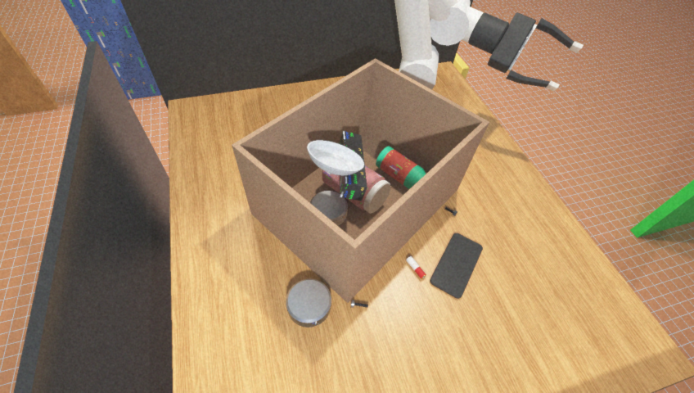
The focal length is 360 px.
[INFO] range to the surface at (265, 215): 0.760 meters.
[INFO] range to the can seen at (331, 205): 0.808 meters.
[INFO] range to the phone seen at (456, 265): 0.768 meters.
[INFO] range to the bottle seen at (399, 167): 0.863 meters.
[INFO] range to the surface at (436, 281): 0.744 meters.
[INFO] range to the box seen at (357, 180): 0.711 meters.
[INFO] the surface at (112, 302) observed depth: 0.692 meters.
